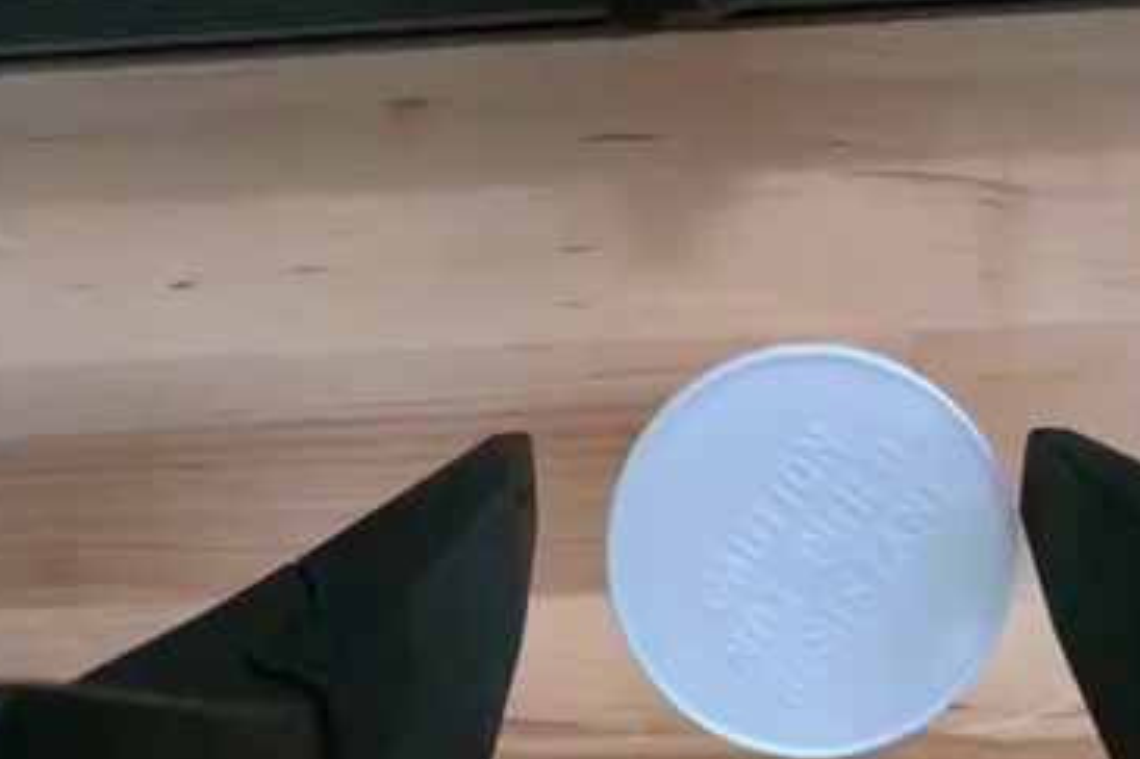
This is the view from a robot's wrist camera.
Does the white cap fit in 3 cm of space side to side?
A: Yes B: No
Answer:
B: No
what depth is the white cap at
A: 11.0 cm B: 51.3 cm C: 23.7 cm D: 5.1 cm
Answer:
A: 11.0 cm
